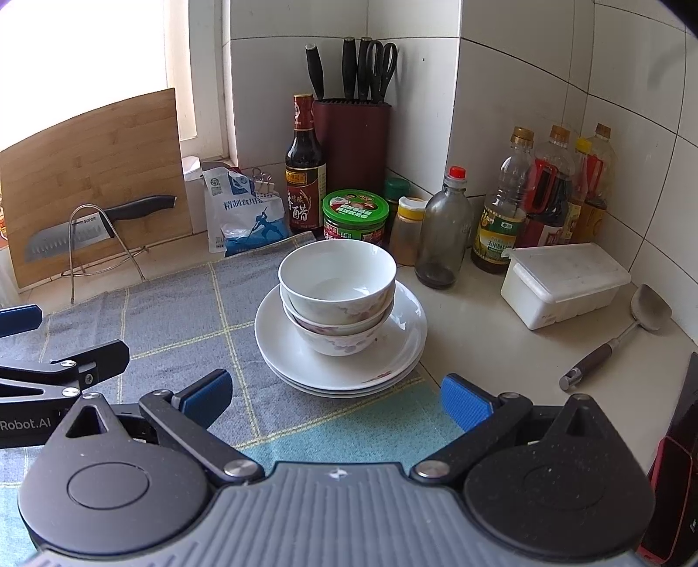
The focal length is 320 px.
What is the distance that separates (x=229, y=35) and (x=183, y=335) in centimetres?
49.6

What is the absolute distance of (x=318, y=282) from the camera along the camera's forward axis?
34.1 cm

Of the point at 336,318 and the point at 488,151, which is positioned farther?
the point at 488,151

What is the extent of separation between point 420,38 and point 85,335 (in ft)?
2.195

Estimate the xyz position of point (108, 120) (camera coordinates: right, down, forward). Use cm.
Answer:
(-37.5, -29.2, 37.1)

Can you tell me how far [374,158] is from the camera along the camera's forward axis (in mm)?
536

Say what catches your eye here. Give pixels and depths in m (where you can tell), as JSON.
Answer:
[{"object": "plates", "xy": [402, 349], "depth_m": 0.331}, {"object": "green-lidded jar", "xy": [356, 214], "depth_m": 0.478}, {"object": "bowls", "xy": [338, 297]}]

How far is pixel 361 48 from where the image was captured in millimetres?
443

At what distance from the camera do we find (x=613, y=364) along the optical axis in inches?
13.58

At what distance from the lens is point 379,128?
1.633 feet

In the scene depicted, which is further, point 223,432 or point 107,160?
point 107,160

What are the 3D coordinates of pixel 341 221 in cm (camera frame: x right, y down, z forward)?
(0.6, -11.4, 46.8)

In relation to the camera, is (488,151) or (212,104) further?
(212,104)

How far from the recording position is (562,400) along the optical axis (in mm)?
310

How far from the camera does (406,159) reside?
514 mm

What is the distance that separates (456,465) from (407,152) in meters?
0.539

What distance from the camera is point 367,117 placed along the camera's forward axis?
0.478 metres

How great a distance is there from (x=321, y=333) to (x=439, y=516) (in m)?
0.251
